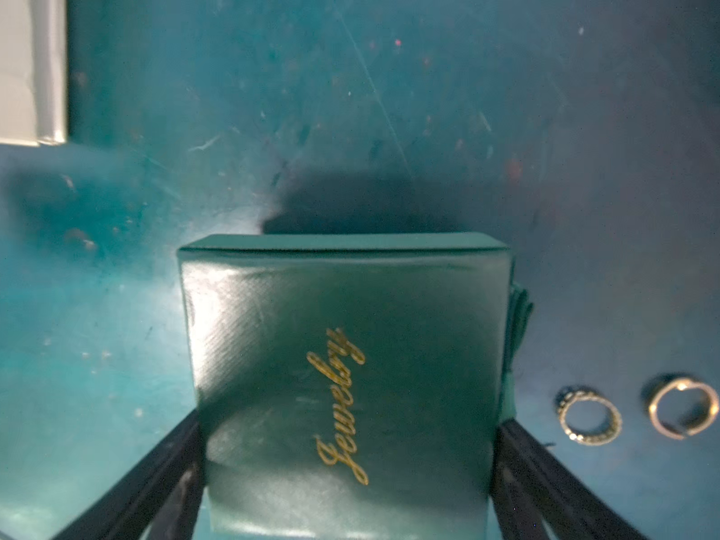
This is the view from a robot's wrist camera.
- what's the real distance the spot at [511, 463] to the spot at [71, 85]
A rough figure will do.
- Straight line: 8in.
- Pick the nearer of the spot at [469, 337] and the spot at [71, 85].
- Looks like the spot at [469, 337].
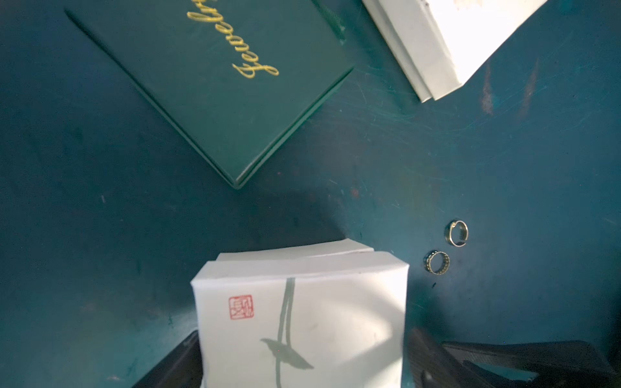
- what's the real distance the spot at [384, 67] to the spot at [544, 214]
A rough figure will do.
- Straight line: 8in.
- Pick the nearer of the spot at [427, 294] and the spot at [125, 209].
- Looks like the spot at [125, 209].
